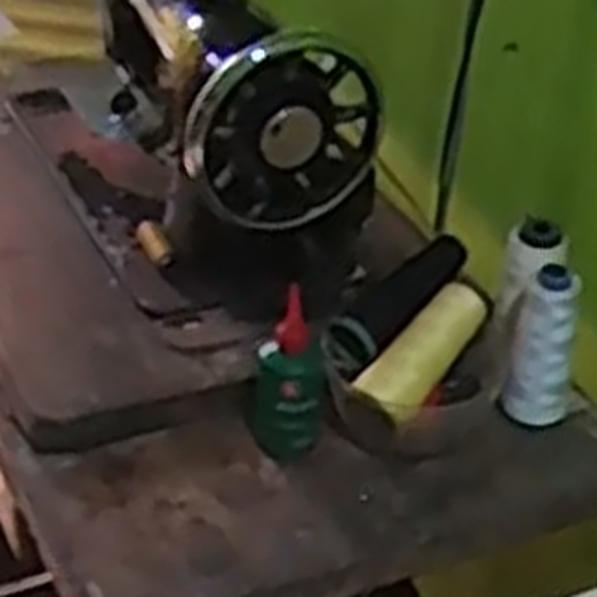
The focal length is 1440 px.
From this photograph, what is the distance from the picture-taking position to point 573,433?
0.99m

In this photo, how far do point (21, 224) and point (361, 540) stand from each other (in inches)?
16.16

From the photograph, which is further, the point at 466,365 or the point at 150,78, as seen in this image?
the point at 150,78

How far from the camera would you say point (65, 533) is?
897 mm

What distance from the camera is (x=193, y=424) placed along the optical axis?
38.36 inches

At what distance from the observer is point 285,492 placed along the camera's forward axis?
917 millimetres

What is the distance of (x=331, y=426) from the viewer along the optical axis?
948 mm

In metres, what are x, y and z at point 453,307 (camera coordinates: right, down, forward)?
(0.105, 0.006, 0.974)

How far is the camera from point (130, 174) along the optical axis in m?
1.26

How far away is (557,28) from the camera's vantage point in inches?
42.41

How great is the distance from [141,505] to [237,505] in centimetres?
6.5

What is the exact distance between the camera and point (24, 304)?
3.461 feet

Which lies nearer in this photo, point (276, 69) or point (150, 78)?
point (276, 69)

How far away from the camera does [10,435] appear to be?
3.148 feet

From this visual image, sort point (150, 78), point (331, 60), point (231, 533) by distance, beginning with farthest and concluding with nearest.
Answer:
point (150, 78), point (331, 60), point (231, 533)

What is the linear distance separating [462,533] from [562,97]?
339mm

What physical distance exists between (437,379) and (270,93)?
219 millimetres

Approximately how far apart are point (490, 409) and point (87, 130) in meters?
0.50

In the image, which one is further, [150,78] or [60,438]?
[150,78]

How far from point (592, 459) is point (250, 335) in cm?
25.4

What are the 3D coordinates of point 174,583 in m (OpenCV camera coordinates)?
(-0.075, 0.172, 0.870)

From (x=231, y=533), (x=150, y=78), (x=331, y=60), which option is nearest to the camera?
(x=231, y=533)

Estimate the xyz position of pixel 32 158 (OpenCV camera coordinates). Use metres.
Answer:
(-0.223, -0.117, 1.215)
